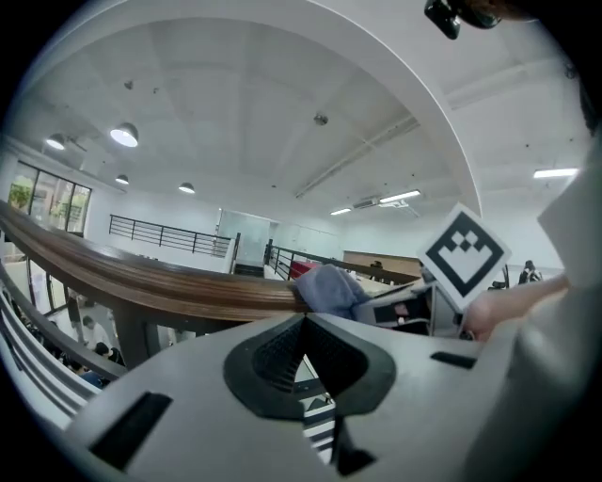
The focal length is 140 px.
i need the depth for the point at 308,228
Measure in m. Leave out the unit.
6.92

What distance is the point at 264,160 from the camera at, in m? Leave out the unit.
4.26

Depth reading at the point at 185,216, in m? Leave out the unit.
4.93

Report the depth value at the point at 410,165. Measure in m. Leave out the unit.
2.70

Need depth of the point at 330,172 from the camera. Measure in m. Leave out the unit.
3.95

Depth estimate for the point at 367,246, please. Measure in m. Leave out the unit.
5.88

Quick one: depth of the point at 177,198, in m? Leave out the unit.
4.67

